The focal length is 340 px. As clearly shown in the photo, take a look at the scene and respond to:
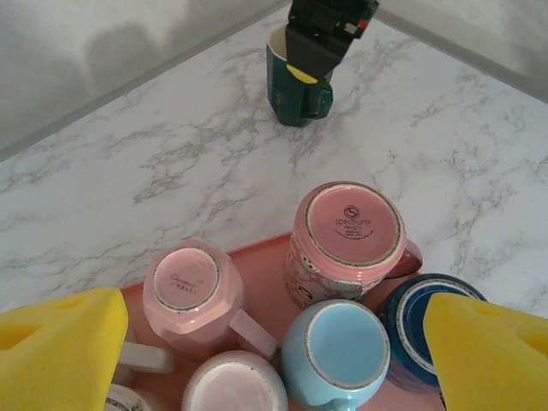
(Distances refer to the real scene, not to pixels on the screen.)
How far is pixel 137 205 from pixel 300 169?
20.3 cm

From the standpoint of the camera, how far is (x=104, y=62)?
47.9cm

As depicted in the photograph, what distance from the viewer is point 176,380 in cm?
29.5

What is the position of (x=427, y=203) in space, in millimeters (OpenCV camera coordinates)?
(191, -1, 412)

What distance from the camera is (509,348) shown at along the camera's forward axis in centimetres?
6.3

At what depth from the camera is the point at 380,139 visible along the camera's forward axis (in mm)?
466

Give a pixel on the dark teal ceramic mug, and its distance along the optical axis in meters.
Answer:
(292, 103), 0.421 meters

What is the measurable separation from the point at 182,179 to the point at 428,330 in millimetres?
362

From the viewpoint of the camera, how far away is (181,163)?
0.43m

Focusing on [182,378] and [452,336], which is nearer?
[452,336]

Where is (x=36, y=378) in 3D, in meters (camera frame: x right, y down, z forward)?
(-0.044, 0.033, 0.062)

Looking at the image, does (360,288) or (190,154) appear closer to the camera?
(360,288)

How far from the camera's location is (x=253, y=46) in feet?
1.86

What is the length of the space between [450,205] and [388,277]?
0.465 feet

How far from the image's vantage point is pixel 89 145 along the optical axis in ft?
1.43

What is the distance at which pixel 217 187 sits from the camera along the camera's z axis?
1.349 feet

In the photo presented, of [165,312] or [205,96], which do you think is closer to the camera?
[165,312]

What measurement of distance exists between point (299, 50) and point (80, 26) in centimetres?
30.4
